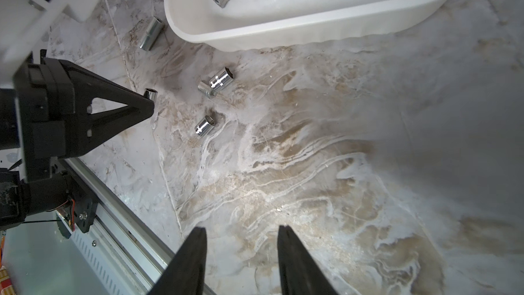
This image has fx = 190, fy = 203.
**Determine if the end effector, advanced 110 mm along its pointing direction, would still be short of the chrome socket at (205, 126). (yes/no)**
yes

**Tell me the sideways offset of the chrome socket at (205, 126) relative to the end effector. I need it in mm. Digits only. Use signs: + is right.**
-47

